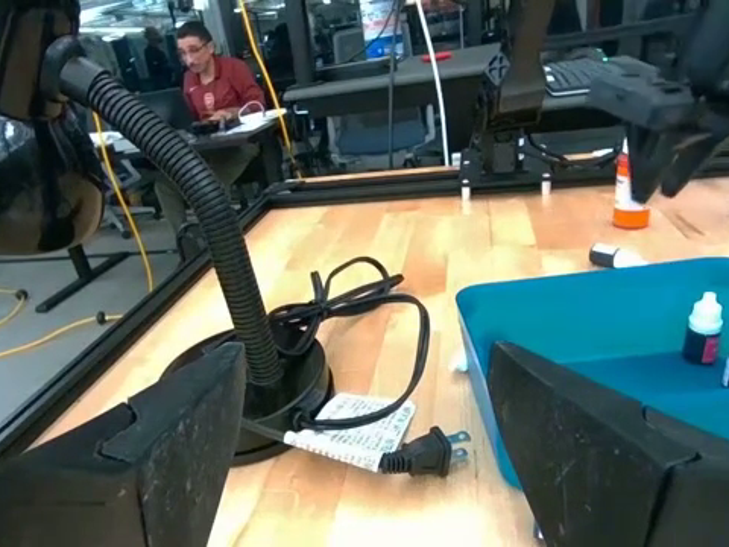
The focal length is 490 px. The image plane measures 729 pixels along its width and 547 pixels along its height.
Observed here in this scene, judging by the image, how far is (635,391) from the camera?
326 mm

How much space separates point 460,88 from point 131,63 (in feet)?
8.78

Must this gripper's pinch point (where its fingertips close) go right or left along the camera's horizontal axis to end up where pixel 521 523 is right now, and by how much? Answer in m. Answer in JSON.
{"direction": "right", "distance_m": 0.078}

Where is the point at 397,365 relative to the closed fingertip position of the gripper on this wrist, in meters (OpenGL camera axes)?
(0.022, -0.051, -0.273)

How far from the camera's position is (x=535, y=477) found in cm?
9.0

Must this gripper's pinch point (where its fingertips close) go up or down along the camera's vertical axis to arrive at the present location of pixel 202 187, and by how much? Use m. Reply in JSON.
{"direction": "up", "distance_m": 0.067}

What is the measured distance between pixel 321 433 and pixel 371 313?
6.98 inches

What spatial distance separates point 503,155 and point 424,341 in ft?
1.41

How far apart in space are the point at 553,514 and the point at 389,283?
1.277ft

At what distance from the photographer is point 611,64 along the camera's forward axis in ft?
1.20

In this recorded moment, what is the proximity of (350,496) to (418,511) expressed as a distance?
0.04 meters

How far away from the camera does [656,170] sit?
1.279 feet

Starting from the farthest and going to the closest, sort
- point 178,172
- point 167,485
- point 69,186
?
point 69,186, point 178,172, point 167,485

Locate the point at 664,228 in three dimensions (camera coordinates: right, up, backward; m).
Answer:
(0.319, 0.048, -0.548)

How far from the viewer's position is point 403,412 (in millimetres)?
330

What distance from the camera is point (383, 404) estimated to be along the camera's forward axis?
338 mm

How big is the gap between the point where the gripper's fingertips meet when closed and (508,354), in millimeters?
29

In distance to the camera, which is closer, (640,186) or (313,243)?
(640,186)

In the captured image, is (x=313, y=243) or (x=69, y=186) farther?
(x=313, y=243)

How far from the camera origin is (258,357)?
30.3 cm

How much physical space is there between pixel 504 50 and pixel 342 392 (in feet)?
1.59

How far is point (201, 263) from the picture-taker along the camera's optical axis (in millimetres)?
599

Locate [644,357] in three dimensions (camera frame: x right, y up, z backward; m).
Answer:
(0.194, -0.059, -0.354)

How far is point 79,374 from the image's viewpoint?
1.337 ft

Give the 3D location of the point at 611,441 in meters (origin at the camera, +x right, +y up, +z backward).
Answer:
(0.034, -0.024, -0.071)

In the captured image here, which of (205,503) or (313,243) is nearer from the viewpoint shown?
(205,503)

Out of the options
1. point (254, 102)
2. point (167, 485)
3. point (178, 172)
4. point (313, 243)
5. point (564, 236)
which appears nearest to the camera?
point (167, 485)
